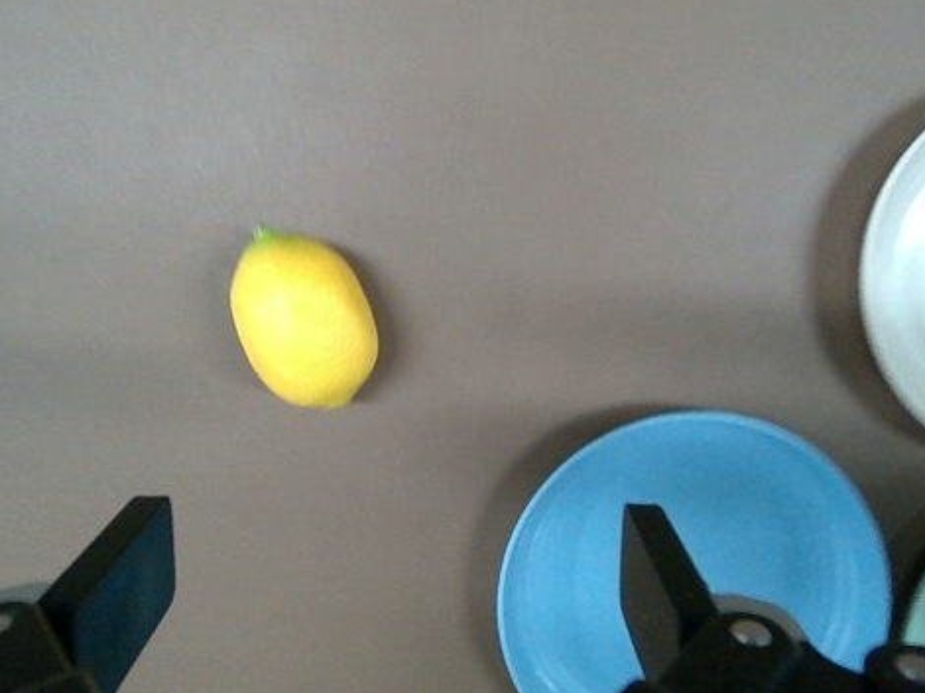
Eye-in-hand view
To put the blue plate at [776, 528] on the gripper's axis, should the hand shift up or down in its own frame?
For pointing at the blue plate at [776, 528], the required vertical shift in the gripper's frame is down.

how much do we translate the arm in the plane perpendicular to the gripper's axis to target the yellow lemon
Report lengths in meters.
You'd go 0.054 meters to the left and 0.018 meters up.

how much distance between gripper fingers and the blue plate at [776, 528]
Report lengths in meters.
0.310 meters from the fingertips.

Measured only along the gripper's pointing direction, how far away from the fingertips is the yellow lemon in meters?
It's 0.178 meters.

